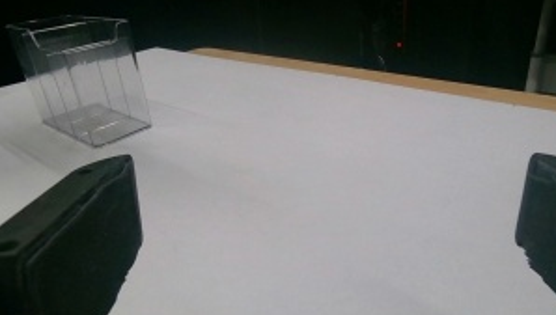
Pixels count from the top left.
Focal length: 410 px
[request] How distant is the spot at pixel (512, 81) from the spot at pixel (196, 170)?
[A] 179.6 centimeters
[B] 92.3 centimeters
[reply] [A]
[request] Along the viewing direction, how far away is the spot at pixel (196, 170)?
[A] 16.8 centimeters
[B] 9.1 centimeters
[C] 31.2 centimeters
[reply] [C]
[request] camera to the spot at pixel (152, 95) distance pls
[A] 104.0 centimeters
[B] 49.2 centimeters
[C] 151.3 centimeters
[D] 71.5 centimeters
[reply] [B]
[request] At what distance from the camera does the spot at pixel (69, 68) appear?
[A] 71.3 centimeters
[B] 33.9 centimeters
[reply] [B]
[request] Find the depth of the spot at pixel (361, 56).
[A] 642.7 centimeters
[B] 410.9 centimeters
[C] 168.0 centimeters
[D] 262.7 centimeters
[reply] [C]
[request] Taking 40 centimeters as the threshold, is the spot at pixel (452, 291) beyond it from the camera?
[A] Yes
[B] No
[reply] [B]
